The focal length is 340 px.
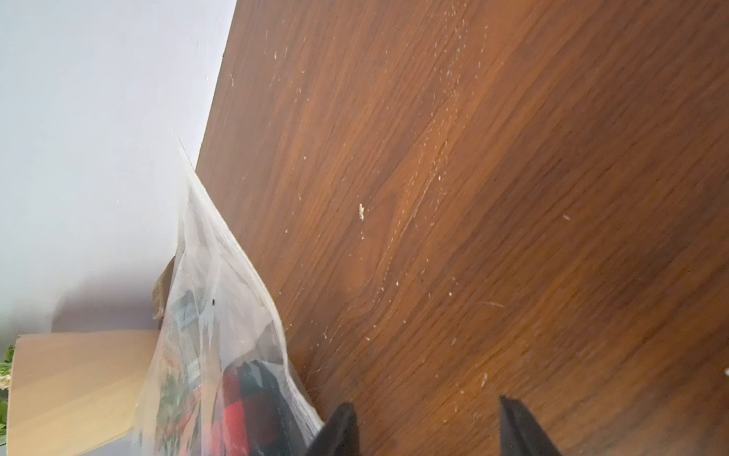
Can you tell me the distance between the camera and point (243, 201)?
39.2cm

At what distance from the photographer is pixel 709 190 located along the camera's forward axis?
100 millimetres

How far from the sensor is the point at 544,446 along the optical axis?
6.7cm

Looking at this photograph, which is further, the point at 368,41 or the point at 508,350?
the point at 368,41

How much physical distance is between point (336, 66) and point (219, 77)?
0.283 metres

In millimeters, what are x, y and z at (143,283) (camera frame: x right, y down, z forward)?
(-398, 94, 666)

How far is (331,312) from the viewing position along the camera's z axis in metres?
0.249

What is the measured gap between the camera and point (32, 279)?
57.7 centimetres

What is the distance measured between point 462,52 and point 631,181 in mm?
107

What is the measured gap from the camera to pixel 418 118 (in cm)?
20.0

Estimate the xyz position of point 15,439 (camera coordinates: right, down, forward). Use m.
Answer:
(-0.473, 0.269, 0.519)

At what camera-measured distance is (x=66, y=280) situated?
0.602m

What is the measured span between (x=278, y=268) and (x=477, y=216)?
20.1cm

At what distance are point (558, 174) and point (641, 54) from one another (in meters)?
0.049

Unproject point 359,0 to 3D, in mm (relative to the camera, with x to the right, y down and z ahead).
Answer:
(-3, -155, 251)

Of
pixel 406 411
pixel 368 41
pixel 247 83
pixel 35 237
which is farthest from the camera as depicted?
pixel 35 237

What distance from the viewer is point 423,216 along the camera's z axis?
0.630ft

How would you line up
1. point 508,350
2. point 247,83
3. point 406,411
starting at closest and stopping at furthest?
point 508,350 → point 406,411 → point 247,83

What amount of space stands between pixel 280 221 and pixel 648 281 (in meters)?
0.270

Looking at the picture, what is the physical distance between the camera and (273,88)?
0.361m

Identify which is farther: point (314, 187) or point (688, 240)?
point (314, 187)

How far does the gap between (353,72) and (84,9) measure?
332 mm

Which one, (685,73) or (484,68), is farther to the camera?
(484,68)
